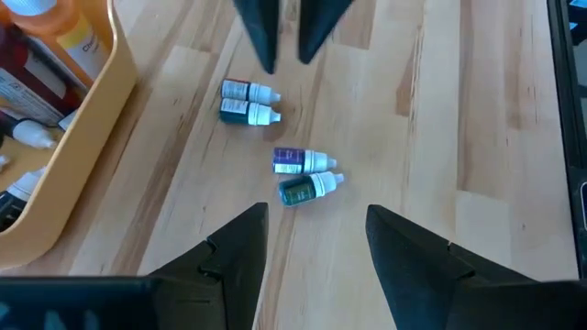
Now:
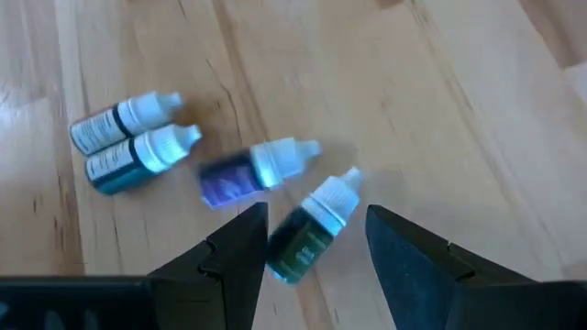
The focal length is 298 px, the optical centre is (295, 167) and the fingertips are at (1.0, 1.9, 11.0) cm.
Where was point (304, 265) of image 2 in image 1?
[297, 199]
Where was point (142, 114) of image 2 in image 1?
[260, 94]
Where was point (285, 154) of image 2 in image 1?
[320, 161]
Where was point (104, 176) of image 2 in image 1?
[227, 111]
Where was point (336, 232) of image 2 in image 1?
[318, 195]
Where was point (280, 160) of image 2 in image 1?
[316, 162]
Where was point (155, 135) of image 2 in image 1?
[261, 107]
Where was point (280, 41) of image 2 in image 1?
[341, 99]
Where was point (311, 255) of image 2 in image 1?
[303, 196]
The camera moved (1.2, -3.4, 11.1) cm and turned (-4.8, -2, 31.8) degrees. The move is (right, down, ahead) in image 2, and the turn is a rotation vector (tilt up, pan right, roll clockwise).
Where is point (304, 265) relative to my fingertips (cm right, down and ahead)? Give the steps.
Match in image 1: (297, 199)
Lens distortion: small
Corrected for the turn = (297, 199) rotated by (4.8, 2, -31.8) degrees = (317, 167)
Disparity in y = 167 − 265 = -98 px
Pixels from centre = 167 − 167 = 0 px
Depth = (focal length × move down − pixels from centre × move ahead) / disparity = (298 × (-3.4) − 0 × 11.1) / (-98) = (-1013.2 − 0) / (-98) = -1013.2 / (-98) = 10.3 cm
Right of the camera = (x − centre x) × depth / focal length = (304 − 295) × 10.3 / 298 = 0.3 cm
Down from the camera = (y − centre y) × depth / focal length = (265 − 167) × 10.3 / 298 = 3.4 cm
Offset = (right, down, depth) − fingertips = (0.3, 3.4, 10.3) − (1.0, 1.9, 11.0) = (-0.7, 1.5, -0.7) cm
Between the fingers? maybe
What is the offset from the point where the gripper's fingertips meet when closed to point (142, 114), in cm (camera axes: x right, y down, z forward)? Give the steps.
Match in image 1: (260, 94)
Lens distortion: small
Corrected for the turn = (260, 94) rotated by (4.8, 2, -31.8) degrees = (229, 96)
Disparity in x = 229 − 142 = 87 px
Pixels from centre = 229 − 295 = -66 px
Depth = (focal length × move right − pixels from centre × move ahead) / disparity = (298 × 1.2 − (-66) × 11.1) / 87 = (357.6 − (-732.6)) / 87 = 1090.2 / 87 = 12.5 cm
Right of the camera = (x − centre x) × depth / focal length = (142 − 295) × 12.5 / 298 = -6.4 cm
Down from the camera = (y − centre y) × depth / focal length = (114 − 167) × 12.5 / 298 = -2.2 cm
Offset = (right, down, depth) − fingertips = (-6.4, -2.2, 12.5) − (1.0, 1.9, 11.0) = (-7.4, -4.1, 1.5) cm
Between the fingers? no
